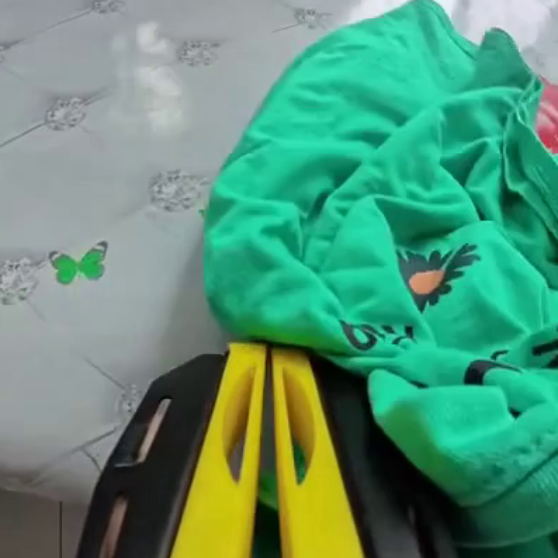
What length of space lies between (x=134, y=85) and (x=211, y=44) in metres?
0.08

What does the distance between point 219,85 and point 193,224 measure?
0.13 metres

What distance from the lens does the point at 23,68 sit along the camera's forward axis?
27.7cm

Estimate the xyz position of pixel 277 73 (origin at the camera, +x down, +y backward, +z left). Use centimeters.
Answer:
(-17.1, -31.0, 0.1)

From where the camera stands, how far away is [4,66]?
27.5 cm

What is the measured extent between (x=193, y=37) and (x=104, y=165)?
0.486ft

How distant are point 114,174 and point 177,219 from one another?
5.8 centimetres

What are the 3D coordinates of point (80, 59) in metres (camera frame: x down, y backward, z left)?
(-0.191, -0.287, 0.163)

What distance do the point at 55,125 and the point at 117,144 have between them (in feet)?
0.18

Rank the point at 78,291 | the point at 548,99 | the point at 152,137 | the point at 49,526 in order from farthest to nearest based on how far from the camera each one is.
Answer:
the point at 49,526 > the point at 548,99 > the point at 152,137 > the point at 78,291

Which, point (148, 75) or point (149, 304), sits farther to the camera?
point (148, 75)

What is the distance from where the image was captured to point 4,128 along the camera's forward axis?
0.26 meters

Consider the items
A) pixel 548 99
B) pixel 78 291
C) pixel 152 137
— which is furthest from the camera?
pixel 548 99

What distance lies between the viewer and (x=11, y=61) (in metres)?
0.28

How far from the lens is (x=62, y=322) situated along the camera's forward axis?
0.22 meters

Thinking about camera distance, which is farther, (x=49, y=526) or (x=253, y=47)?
(x=49, y=526)

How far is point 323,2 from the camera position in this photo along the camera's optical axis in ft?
1.17

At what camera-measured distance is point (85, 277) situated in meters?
0.23

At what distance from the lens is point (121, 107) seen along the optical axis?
0.28 metres

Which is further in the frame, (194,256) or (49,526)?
(49,526)

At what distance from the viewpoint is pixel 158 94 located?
28.5 centimetres

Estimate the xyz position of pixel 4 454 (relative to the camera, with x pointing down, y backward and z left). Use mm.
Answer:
(101, -191, 170)

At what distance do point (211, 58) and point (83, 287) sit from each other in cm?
21.4
